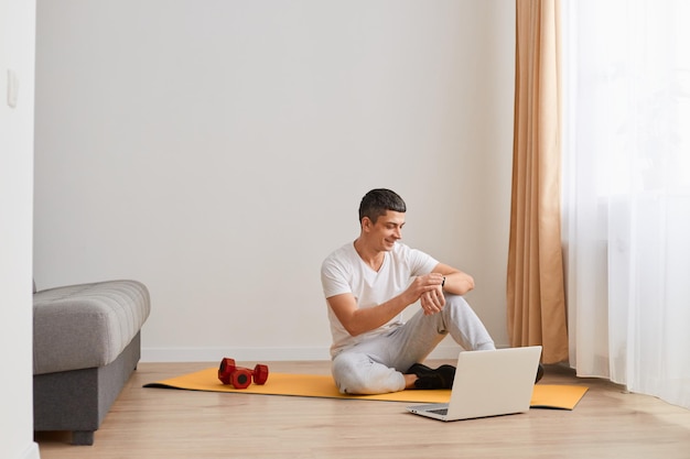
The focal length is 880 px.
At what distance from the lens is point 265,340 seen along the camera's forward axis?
465 centimetres

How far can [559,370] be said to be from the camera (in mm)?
4219

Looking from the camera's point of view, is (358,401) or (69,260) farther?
(69,260)

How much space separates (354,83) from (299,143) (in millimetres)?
445

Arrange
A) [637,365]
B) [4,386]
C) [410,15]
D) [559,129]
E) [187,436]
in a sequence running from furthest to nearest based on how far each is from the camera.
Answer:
[410,15] > [559,129] > [637,365] > [187,436] > [4,386]

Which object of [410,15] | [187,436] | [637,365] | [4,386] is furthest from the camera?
[410,15]

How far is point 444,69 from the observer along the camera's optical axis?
482 centimetres

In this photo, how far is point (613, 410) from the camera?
3.12 m

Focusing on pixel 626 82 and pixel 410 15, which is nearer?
pixel 626 82

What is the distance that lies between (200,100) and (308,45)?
65cm

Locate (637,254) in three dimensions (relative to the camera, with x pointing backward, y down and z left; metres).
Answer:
(-3.24, 0.09, -1.07)

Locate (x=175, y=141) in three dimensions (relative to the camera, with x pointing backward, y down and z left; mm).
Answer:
(-4621, -460, 884)

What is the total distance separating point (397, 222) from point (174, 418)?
3.61 feet

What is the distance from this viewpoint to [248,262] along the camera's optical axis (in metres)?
4.66

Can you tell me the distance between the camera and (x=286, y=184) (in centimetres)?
468

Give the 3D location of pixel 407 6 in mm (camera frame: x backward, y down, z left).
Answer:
(-4805, -1215, -338)

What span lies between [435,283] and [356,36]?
2.05 meters

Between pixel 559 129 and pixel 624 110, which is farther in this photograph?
pixel 559 129

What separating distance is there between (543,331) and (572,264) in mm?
381

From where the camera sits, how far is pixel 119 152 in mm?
4578

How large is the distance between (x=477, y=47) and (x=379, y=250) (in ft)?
6.12

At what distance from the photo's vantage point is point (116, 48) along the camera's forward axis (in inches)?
180

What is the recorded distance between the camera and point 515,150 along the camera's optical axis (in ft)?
14.6
